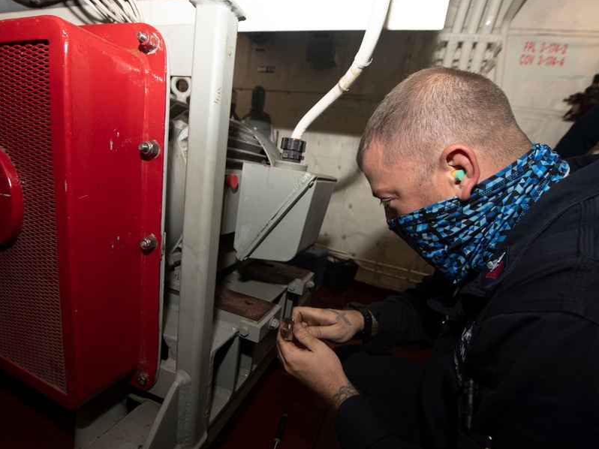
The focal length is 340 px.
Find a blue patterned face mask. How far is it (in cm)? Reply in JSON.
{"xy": [479, 215], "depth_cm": 46.4}
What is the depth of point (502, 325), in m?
0.366
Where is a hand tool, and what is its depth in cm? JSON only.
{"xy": [275, 446], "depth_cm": 71.7}
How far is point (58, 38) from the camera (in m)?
0.370
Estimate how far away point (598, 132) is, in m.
1.013
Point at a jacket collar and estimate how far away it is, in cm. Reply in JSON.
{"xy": [550, 209], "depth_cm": 40.9}
